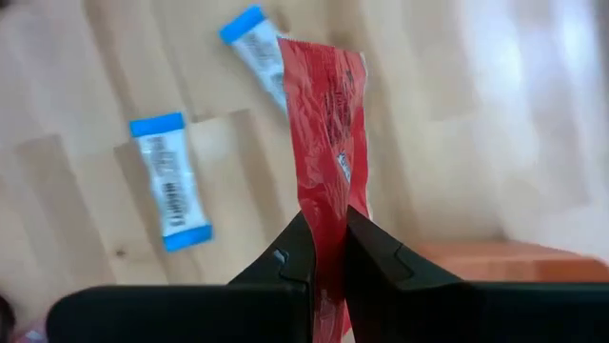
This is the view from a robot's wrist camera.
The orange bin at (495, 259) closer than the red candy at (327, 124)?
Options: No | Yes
No
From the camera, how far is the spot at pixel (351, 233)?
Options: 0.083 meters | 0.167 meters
0.083 meters
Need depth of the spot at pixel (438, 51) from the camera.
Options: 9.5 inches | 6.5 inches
9.5 inches
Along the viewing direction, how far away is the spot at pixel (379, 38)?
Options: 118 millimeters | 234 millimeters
234 millimeters
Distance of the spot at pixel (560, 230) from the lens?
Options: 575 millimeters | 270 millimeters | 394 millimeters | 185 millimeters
270 millimeters
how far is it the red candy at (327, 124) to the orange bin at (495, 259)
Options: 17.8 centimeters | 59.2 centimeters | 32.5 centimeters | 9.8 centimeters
17.8 centimeters
